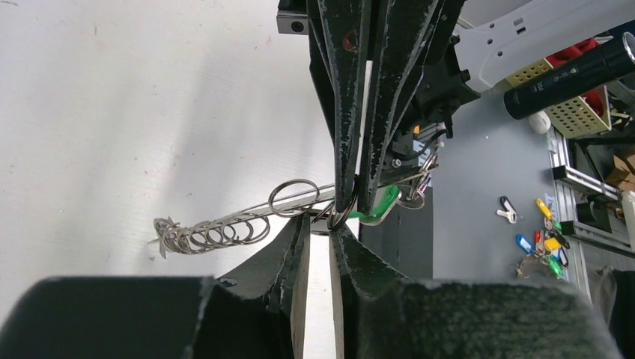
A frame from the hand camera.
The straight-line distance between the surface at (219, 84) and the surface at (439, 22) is 30.7 centimetres.
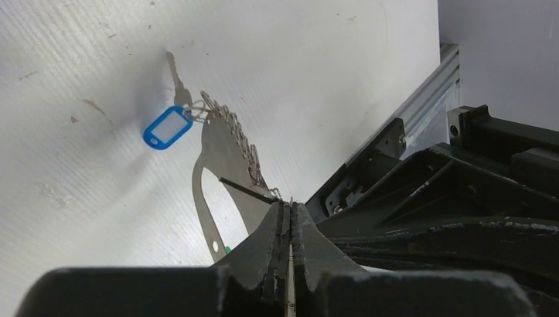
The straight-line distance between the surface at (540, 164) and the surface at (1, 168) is 29.3 centimetres.
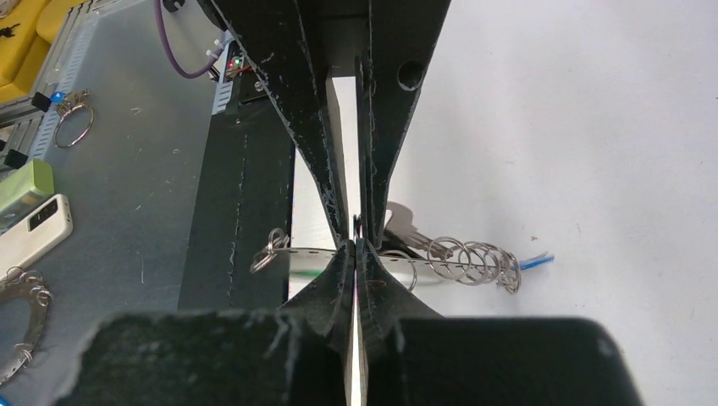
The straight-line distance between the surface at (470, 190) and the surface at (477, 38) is 19.7 centimetres.
